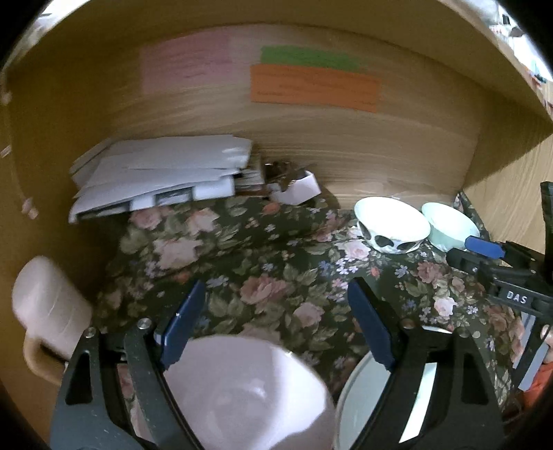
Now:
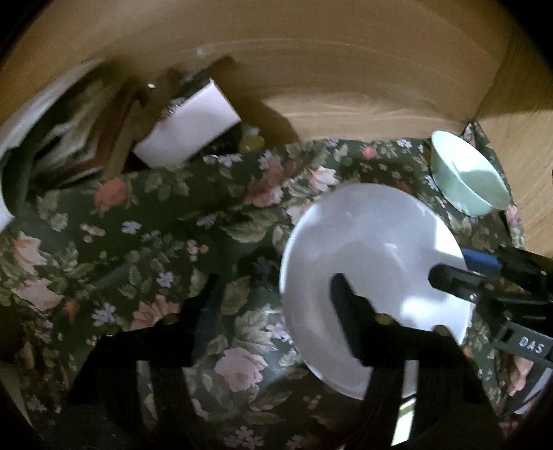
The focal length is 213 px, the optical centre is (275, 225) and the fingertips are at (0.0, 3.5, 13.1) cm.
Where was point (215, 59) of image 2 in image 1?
[310, 162]
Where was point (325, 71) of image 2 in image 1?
[359, 170]
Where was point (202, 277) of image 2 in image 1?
[290, 267]
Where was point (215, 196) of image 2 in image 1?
[305, 226]
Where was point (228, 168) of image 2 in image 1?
[314, 213]
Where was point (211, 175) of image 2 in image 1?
[307, 215]
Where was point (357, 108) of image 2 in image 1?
[377, 192]
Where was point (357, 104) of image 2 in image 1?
[377, 189]
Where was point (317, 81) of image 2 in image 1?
[355, 175]
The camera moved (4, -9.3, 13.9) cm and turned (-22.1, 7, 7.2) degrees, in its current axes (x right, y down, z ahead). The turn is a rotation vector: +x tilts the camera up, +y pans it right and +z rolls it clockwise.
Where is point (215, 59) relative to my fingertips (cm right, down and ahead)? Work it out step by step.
Same point in image 1: (310, 162)
Lens distortion: too large to triangulate
Depth ≈ 13.1 cm
Right of the camera ≈ -5.0 cm
Down from the camera ≈ -13.7 cm
Offset = (right, down, depth) - fingertips = (-5.0, -13.7, 13.1) - (0.0, 3.5, 13.1) = (-5.0, -17.2, 0.0) cm
Between the fingers? no
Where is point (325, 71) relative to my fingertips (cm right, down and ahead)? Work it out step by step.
Same point in image 1: (359, 170)
Lens distortion: too large to triangulate
Depth ≈ 16.2 cm
Right of the camera ≈ 4.8 cm
Down from the camera ≈ -14.8 cm
Offset = (right, down, depth) - fingertips = (4.8, -14.8, 16.2) - (0.0, 3.5, 13.1) = (4.8, -18.3, 3.1) cm
Between the fingers? no
